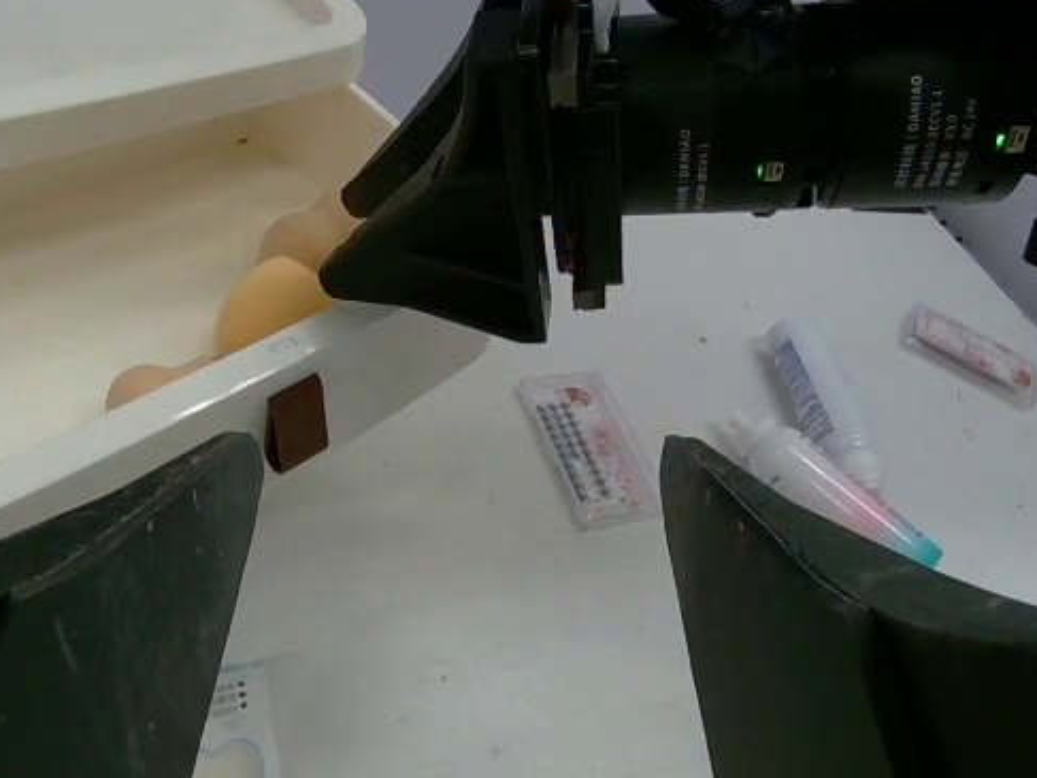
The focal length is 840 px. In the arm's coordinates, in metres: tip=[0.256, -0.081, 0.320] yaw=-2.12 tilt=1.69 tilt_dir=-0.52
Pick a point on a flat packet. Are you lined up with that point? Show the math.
Flat packet: pixel (582, 446)
Going straight down, the gripper lands: below the picture
Gap right in the picture ≈ 0.145 m
Gap up in the picture ≈ 0.276 m
Picture right, in the arm's axes = (cos(yaw), sin(yaw)) = (cos(-2.12), sin(-2.12)) = (-0.522, -0.853)
Picture up, in the arm's axes = (-sin(yaw), cos(yaw)) = (0.853, -0.522)
Move = gap right × picture right + gap up × picture up = 0.145 × (-0.522, -0.853) + 0.276 × (0.853, -0.522) = (0.160, -0.268) m
New position = tip + move = (0.256, -0.081) + (0.160, -0.268) = (0.416, -0.349) m
Distance to move = √(0.160² + (-0.268)²) = 0.312 m
Lined up (within 0.02 m)? 0.312 ≥ 0.02, so no
